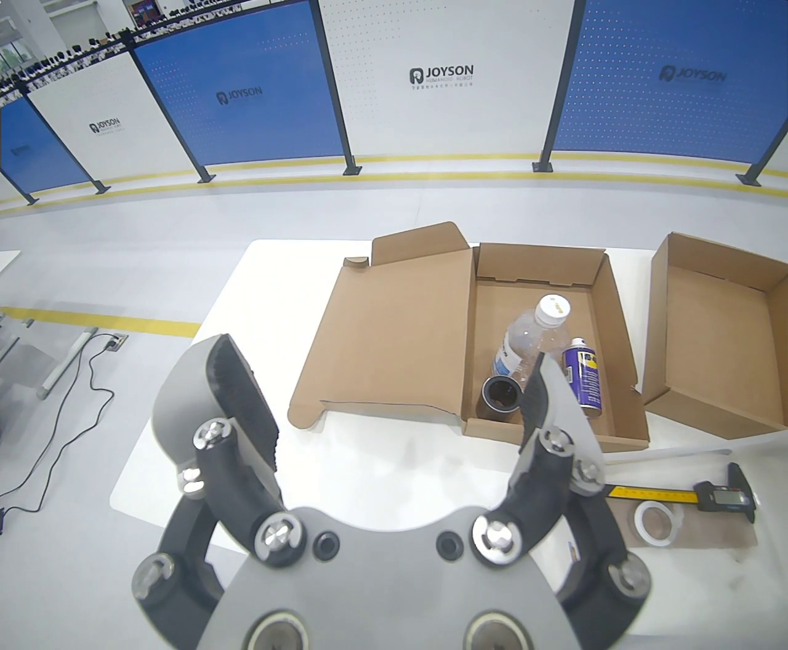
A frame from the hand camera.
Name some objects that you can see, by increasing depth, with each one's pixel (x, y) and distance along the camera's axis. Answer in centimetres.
1. clear plastic bottle: [542, 328], 30.8 cm
2. white tape roll: [676, 519], 32.3 cm
3. black cylindrical cup: [499, 399], 38.5 cm
4. blue spray can: [580, 360], 40.4 cm
5. open cardboard box: [415, 329], 46.6 cm
6. blue white partition panel: [254, 86], 205.3 cm

